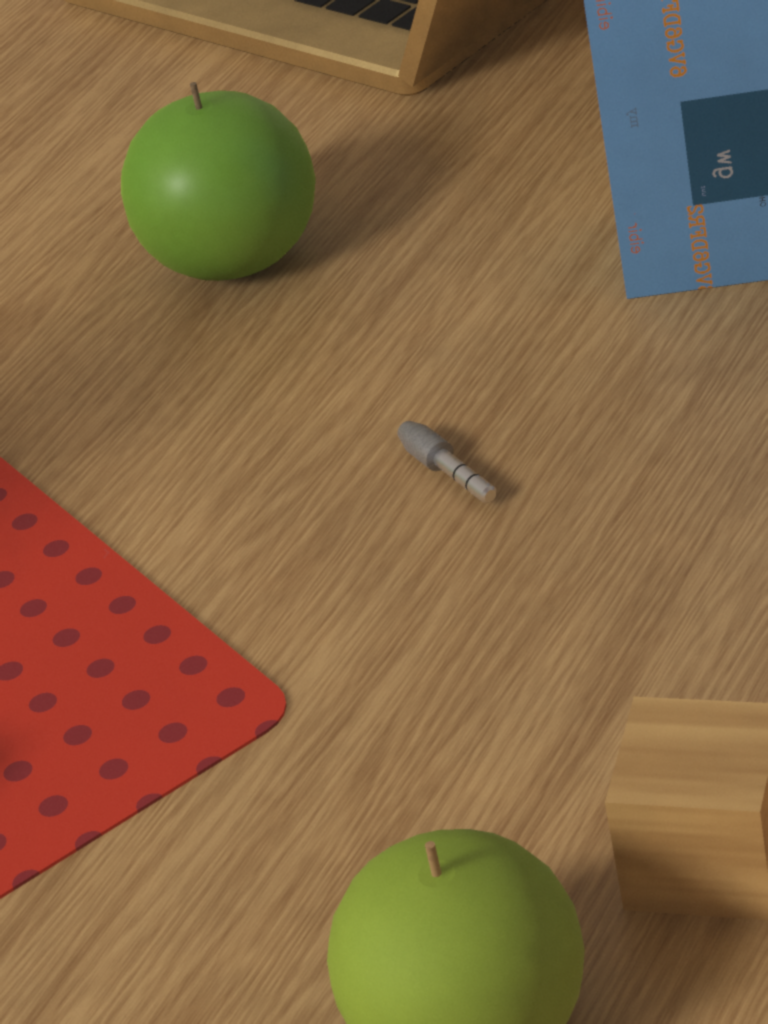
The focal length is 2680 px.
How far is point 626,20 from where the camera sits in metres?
0.89

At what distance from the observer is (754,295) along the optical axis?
3.092ft

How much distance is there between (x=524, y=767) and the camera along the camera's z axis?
30.50 inches

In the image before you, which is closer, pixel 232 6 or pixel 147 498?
pixel 147 498

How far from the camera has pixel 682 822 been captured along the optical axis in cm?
69.7

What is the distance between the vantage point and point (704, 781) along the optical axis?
2.294ft

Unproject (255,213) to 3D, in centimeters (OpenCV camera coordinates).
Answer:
(-4.7, -10.8, 97.2)

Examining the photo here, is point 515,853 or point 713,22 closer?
point 515,853

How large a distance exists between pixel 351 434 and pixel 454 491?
5.3cm

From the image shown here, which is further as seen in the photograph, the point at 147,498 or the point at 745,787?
the point at 147,498

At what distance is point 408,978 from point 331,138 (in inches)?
19.95

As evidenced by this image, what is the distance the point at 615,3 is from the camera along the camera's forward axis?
88.2cm

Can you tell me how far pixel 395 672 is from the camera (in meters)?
0.82

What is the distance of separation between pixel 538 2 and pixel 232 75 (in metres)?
0.13

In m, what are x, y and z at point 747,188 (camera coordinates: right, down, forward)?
(0.126, -0.112, 0.924)

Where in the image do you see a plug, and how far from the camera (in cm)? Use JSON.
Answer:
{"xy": [443, 459], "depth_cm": 88.5}

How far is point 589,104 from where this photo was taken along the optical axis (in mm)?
1068

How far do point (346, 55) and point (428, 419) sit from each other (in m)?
0.25
